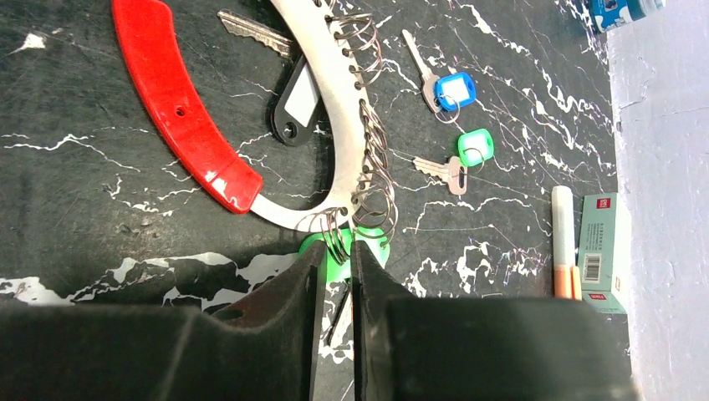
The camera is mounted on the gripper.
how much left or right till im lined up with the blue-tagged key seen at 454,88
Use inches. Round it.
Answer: Right 3 in.
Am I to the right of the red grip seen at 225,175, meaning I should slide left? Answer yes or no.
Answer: Yes.
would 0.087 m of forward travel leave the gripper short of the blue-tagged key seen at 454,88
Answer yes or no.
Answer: Yes.
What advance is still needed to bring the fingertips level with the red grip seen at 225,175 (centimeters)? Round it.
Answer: About 1 cm.
